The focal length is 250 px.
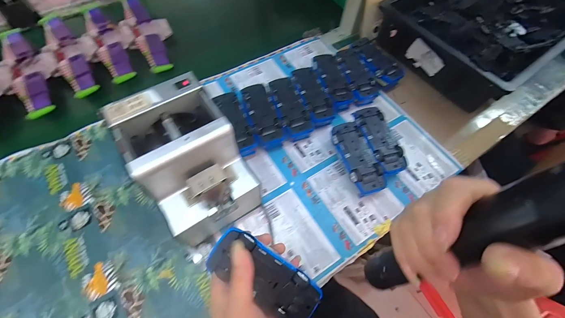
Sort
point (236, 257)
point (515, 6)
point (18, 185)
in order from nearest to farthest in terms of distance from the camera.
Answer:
point (236, 257) → point (18, 185) → point (515, 6)

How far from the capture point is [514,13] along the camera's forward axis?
0.660 meters

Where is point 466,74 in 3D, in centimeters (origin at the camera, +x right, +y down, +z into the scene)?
(34.6, -15.9, 46.8)

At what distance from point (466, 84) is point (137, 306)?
0.663 m

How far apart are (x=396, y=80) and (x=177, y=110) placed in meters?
0.444

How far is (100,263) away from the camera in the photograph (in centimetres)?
35.5

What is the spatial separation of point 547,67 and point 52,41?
1.075m

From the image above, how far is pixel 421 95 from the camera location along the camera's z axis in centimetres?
56.3

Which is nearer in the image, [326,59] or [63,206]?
[63,206]

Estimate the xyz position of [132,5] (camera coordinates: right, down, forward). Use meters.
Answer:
(-0.383, -0.392, 0.636)

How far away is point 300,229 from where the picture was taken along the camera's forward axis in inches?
15.40

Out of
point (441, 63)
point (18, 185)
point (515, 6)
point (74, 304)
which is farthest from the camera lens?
point (515, 6)

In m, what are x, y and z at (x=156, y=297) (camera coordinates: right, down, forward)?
(-0.170, 0.187, 0.337)

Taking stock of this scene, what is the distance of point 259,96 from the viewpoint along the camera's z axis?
470 millimetres

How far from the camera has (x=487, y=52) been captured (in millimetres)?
484

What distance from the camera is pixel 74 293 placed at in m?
0.336

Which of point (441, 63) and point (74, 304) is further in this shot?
point (441, 63)

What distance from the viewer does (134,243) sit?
1.210ft

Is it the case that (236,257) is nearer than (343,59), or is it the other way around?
(236,257)

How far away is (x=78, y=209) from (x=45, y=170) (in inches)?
4.05

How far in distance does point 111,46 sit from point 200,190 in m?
0.452

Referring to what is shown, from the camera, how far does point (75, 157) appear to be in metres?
0.435

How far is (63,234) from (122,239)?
3.58 inches
